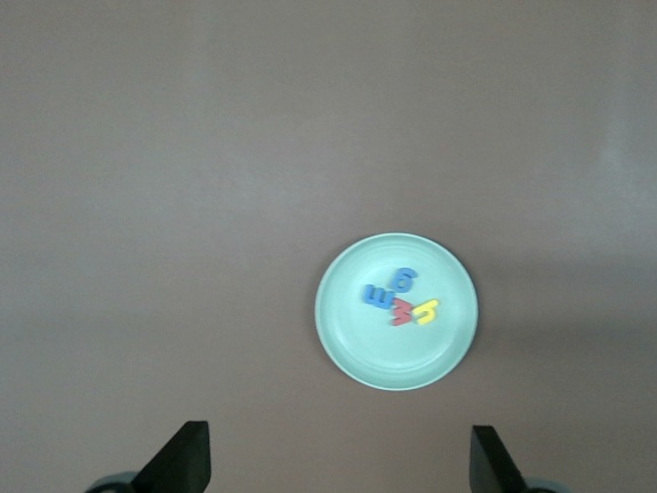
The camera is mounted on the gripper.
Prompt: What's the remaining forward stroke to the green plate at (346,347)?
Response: 0.411 m

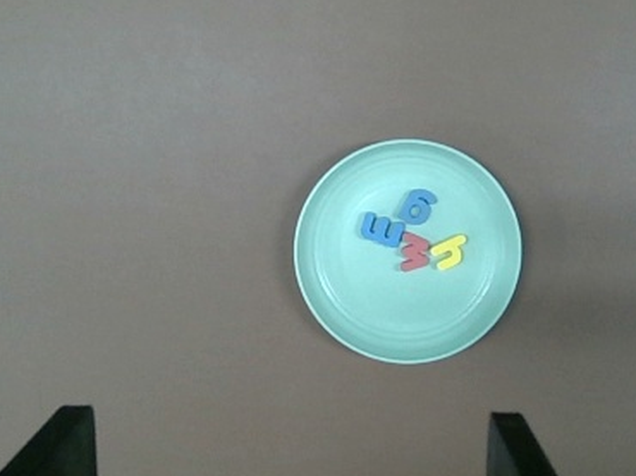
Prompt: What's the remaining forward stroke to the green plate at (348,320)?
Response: 0.439 m

